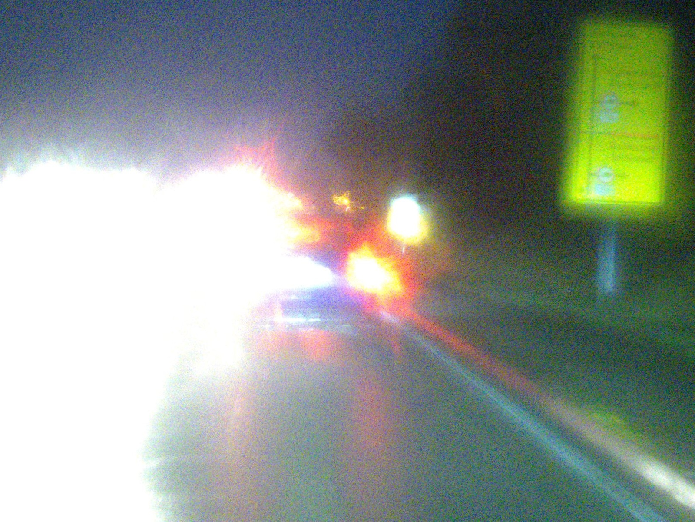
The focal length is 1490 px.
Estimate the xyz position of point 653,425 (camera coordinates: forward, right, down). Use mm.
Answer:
(11231, 2300, 1224)

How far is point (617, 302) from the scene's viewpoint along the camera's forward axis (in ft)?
86.8

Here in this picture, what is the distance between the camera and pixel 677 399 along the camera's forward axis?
41.6 feet

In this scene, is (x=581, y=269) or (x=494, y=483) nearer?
(x=494, y=483)

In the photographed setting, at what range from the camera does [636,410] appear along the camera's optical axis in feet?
39.0

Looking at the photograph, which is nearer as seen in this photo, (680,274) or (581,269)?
(680,274)

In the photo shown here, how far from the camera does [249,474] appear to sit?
9.46 m

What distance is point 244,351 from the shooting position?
1690 cm

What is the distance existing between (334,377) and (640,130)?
13.8m

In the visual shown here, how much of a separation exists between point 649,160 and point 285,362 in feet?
45.4

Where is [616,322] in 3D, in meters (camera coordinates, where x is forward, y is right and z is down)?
(23.15, 4.16, 0.94)

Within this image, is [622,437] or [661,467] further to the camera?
[622,437]

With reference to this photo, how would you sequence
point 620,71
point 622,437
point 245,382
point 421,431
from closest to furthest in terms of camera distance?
1. point 622,437
2. point 421,431
3. point 245,382
4. point 620,71

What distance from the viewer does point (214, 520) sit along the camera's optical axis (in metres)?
7.89

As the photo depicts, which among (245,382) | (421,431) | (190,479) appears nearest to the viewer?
(190,479)

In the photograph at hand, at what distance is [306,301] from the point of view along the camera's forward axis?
1674 centimetres

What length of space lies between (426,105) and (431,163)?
2.46m

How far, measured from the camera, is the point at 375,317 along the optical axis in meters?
16.7

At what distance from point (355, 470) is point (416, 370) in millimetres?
7127

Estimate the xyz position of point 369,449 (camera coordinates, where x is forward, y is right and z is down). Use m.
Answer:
(10.28, 0.16, 1.29)

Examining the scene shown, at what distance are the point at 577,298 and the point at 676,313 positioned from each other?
16.9 ft

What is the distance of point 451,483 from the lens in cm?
903

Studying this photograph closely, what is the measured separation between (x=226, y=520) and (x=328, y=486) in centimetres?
115
